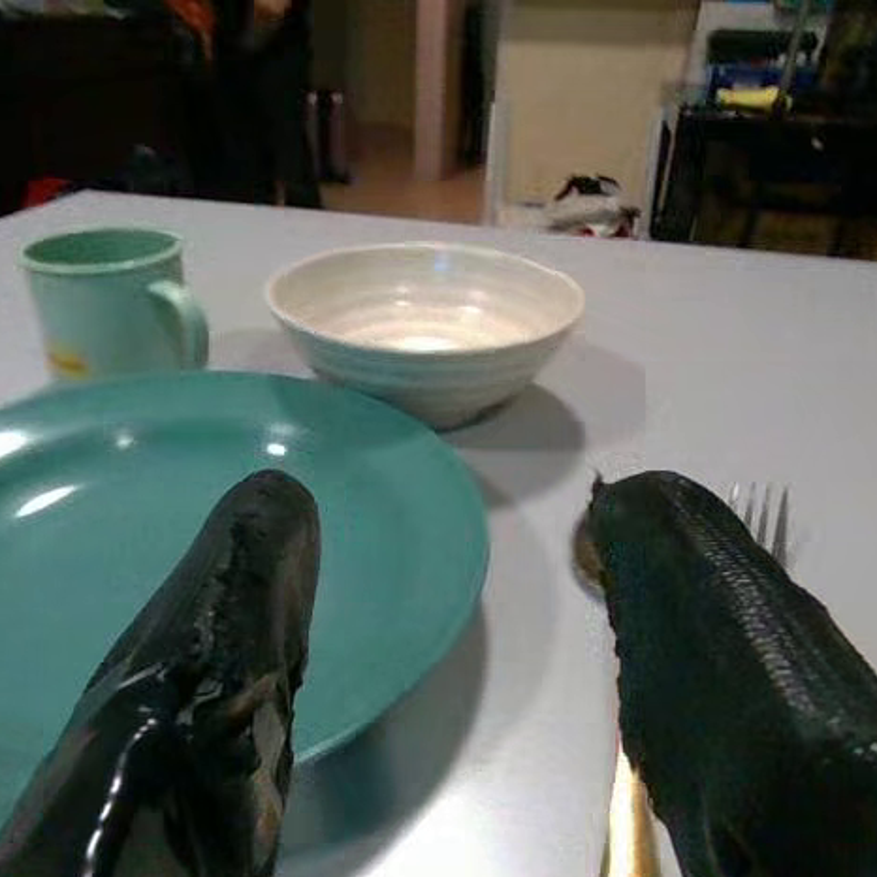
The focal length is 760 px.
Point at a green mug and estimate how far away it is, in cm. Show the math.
Location: (117, 311)
Edge pixels: (37, 309), (190, 293)
Span in the image = √((190 − 37)² + (309 − 293)²) = 154 px
Physical span ≈ 7.1 cm
Distance = focal length × physical span / span in the image = 760 × 7.1 / 154 = 35.0 cm
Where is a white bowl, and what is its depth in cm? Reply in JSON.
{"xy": [439, 330], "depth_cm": 42.2}
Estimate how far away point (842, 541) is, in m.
0.295
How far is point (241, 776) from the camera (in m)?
0.064
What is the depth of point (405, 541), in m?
0.263
